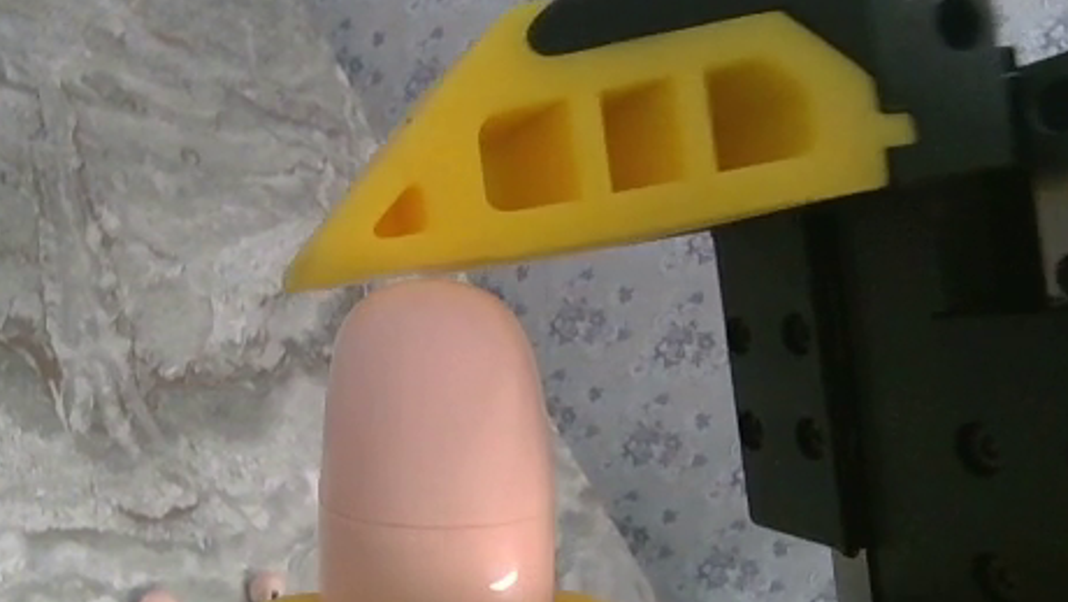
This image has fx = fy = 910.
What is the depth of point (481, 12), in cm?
71.6
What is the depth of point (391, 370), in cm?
7.5
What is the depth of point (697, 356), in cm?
68.2
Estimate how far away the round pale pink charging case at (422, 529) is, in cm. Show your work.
True span ≈ 1.9 cm
Edge pixels: (319, 529), (556, 529)
Apparent span = 556 - 319 = 237 px
Depth = focal length × true span / apparent span = 910 × 1.9 / 237 = 7.3 cm
